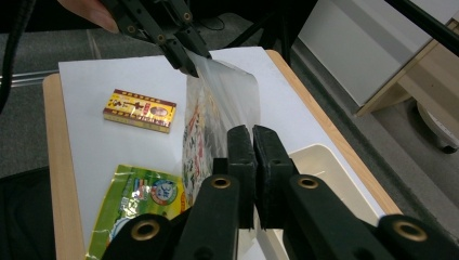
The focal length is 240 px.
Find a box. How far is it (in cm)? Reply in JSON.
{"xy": [139, 111], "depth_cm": 43.1}
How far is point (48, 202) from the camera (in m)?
0.426
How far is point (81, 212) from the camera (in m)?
0.340
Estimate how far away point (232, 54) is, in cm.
62.4
